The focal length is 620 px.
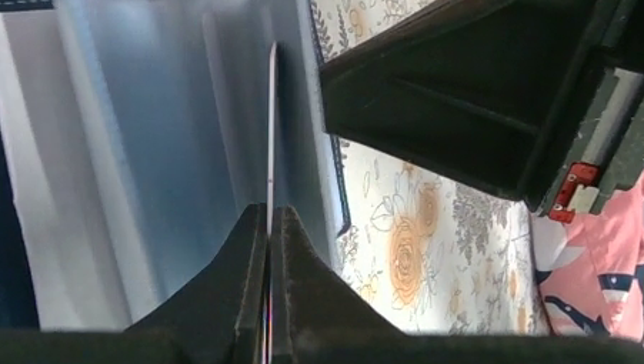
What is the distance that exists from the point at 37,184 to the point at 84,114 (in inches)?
0.82

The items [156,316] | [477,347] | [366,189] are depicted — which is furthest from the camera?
[366,189]

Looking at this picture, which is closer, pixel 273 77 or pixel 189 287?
pixel 189 287

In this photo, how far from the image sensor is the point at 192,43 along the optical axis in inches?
6.96

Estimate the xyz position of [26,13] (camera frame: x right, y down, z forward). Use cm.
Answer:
(-6.6, -3.7, 12.9)

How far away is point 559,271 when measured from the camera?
0.551 metres

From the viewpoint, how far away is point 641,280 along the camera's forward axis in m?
0.581

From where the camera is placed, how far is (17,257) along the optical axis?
127 mm

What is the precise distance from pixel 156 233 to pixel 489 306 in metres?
0.334

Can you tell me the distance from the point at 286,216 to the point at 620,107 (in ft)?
0.342

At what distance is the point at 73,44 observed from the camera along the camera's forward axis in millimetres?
138

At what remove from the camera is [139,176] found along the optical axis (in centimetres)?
15.5

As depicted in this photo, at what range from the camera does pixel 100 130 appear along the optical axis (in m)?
0.143

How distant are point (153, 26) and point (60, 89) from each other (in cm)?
3.7

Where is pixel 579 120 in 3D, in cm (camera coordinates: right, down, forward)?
(7.2, -1.8, 17.7)

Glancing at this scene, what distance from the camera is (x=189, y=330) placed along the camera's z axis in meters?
0.076

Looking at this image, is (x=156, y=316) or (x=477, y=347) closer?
(x=477, y=347)

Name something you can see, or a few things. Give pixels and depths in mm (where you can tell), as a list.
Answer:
- pockets (99, 144): 144 mm
- card (272, 126)
